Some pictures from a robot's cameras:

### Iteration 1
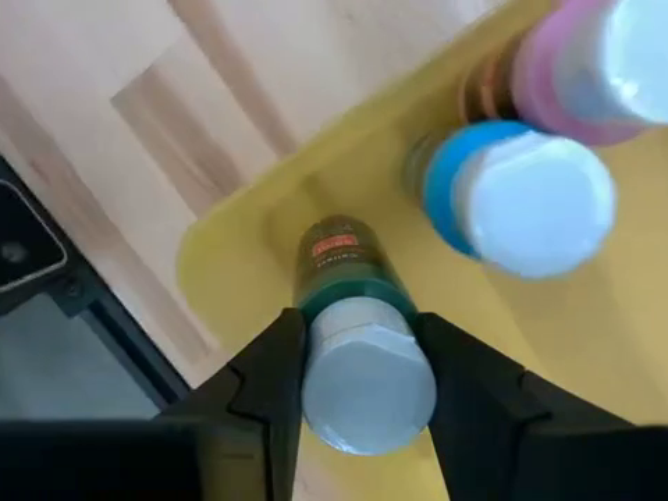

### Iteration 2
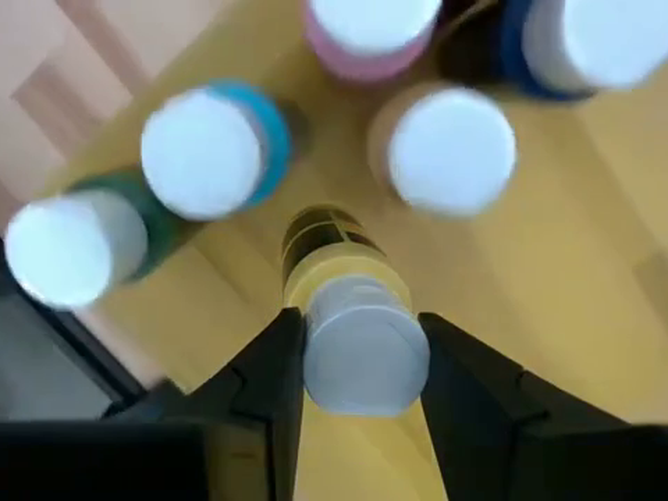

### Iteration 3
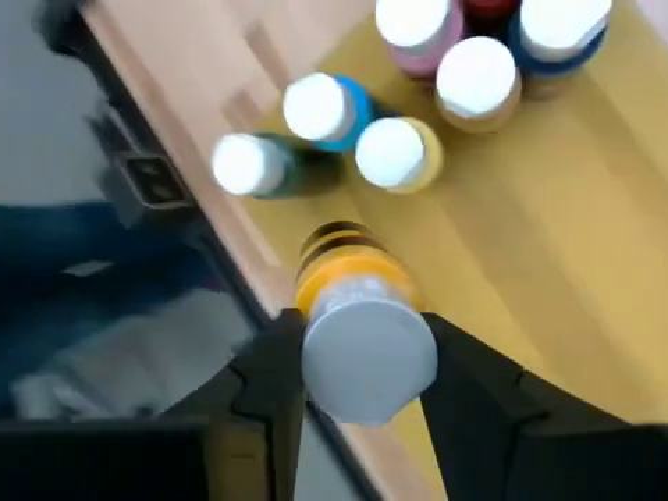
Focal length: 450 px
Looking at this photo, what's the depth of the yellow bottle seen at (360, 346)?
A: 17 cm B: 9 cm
B
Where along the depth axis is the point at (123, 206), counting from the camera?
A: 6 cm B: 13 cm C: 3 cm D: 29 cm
D
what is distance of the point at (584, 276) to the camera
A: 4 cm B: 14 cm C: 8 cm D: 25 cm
D
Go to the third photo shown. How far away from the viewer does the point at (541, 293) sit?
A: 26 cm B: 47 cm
A
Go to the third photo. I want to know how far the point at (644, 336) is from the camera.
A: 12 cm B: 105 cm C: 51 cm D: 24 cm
D
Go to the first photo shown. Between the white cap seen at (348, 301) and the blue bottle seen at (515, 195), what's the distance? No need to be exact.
4 cm
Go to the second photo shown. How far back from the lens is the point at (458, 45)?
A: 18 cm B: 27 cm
A
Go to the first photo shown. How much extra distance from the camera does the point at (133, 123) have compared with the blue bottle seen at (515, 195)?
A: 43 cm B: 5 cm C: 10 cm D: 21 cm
C
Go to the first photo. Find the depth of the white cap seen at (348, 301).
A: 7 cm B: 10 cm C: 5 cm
B
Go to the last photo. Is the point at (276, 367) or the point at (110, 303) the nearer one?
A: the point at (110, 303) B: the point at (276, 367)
B
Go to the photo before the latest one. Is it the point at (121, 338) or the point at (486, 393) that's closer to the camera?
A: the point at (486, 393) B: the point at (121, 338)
A
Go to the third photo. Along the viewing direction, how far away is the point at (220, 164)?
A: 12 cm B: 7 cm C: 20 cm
C
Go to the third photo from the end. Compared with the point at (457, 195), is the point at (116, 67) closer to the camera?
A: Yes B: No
B
